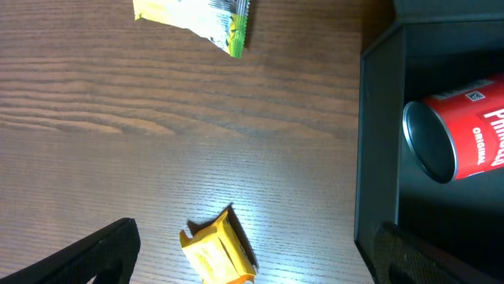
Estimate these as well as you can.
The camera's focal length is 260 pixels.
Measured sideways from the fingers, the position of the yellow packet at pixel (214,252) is 1.5 in to the left.
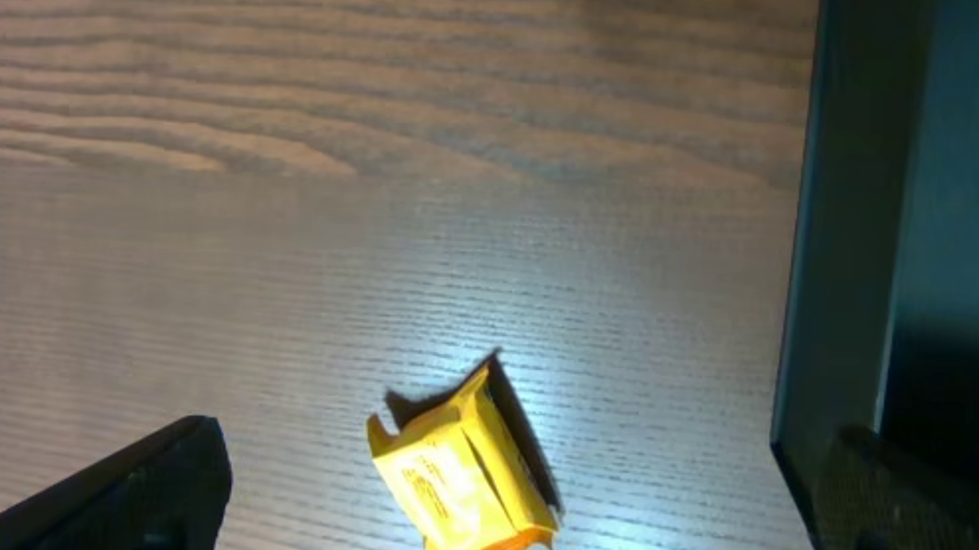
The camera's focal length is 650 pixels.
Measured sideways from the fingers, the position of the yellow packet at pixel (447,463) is 1.0 in to the left.
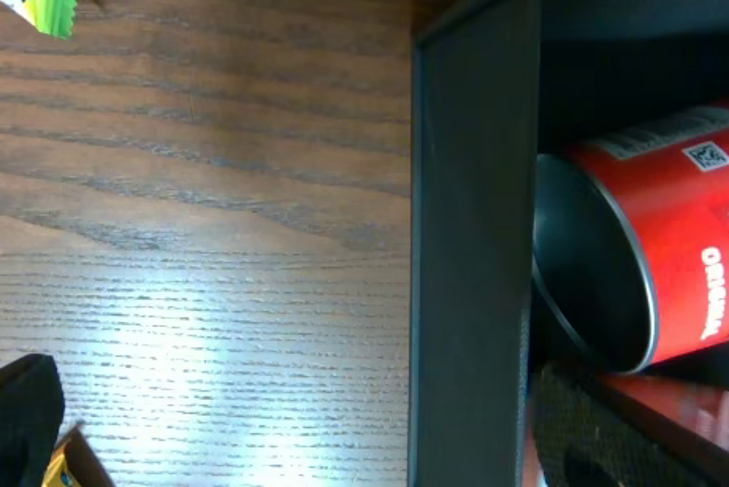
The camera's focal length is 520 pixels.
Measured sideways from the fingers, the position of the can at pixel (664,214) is 3.6 in to the right.
